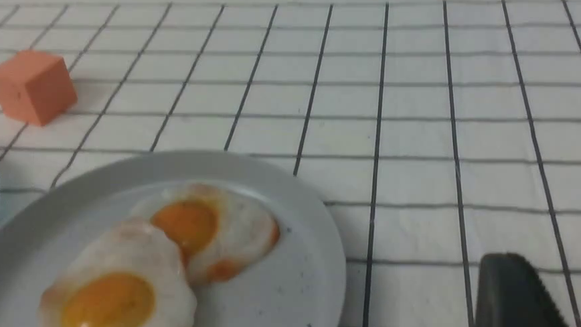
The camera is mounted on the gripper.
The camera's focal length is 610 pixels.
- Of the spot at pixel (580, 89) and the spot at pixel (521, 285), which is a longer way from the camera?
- The spot at pixel (580, 89)
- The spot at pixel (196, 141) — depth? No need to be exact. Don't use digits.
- Thirty-nine centimetres
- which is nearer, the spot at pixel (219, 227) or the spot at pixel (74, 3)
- The spot at pixel (219, 227)
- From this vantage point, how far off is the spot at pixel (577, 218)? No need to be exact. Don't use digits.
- Thirty-one centimetres
